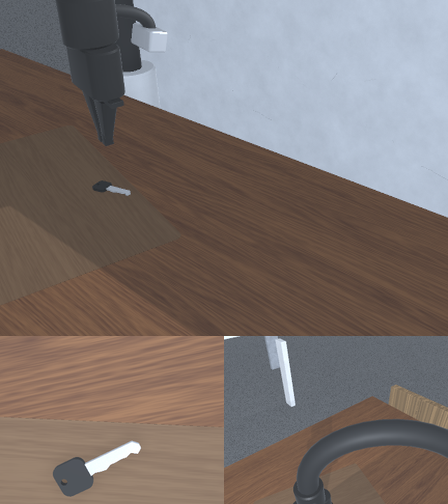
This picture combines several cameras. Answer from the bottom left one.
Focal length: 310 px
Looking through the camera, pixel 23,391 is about 0.17 m away.
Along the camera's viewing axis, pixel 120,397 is 0.17 m out.
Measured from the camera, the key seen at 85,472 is 0.17 m away.
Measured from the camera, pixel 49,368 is 0.17 m away.
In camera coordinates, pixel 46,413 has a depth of 0.17 m.
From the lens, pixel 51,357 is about 0.16 m away.
